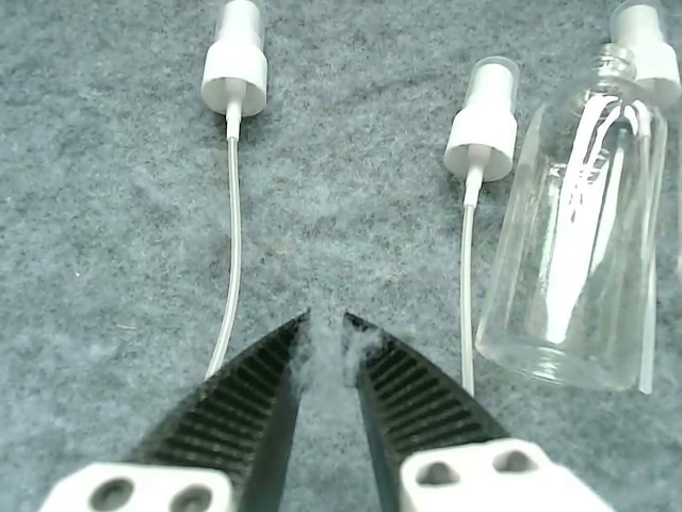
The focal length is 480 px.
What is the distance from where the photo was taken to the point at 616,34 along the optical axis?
0.20 meters

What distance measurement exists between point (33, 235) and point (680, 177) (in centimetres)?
23.6

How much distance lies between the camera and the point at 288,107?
19.0 cm

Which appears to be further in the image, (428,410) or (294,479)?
(294,479)

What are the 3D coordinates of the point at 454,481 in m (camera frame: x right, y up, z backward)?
(0.017, -0.035, -0.074)

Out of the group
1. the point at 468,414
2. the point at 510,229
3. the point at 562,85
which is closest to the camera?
the point at 468,414

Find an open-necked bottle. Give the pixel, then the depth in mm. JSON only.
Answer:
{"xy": [575, 236], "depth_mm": 144}

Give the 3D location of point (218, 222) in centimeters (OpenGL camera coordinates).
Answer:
(-4.4, 1.1, -17.3)

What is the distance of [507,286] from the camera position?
15.8 centimetres

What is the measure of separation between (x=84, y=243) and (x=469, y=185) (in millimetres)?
138

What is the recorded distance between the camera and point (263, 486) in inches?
3.45

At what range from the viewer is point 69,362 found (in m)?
0.16

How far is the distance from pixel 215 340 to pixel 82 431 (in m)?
0.05

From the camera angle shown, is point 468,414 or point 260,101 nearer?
point 468,414

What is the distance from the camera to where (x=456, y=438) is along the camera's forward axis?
0.09m

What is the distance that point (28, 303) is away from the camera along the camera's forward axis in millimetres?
164

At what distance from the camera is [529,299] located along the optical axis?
0.481 feet

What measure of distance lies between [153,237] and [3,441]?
0.256 feet
